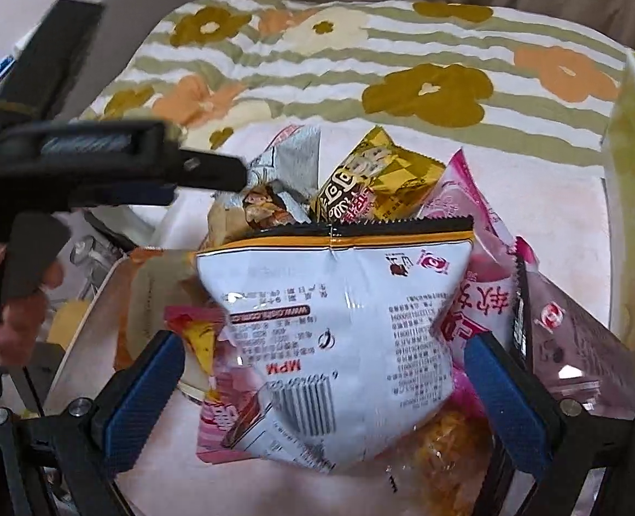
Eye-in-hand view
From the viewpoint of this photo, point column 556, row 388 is 9.9 cm away.
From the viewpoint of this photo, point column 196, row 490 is 17.5 cm away.
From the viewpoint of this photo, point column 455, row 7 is 79.6 cm away.
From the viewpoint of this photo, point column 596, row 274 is 18.1 cm away.
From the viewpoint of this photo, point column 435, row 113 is 57.5 cm away.
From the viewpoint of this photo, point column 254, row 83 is 78.5 cm away.
